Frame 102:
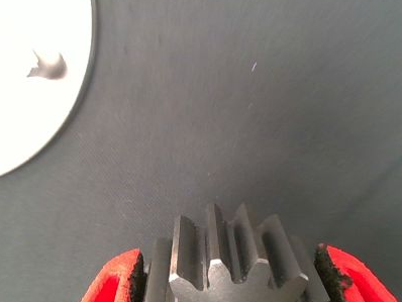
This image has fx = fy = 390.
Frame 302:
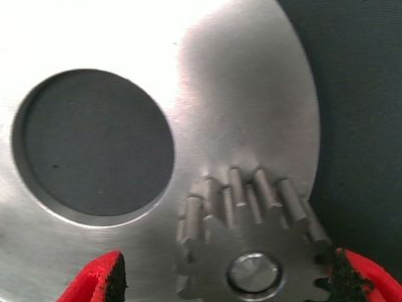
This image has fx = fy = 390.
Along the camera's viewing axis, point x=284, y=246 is 95 millimetres out.
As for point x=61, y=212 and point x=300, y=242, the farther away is point x=61, y=212.
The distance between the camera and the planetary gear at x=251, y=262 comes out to 97 millimetres.
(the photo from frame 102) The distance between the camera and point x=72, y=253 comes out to 167 millimetres.
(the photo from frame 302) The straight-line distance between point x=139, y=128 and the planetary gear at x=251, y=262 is 53 millimetres.
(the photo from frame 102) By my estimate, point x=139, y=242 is 166 millimetres from the camera.
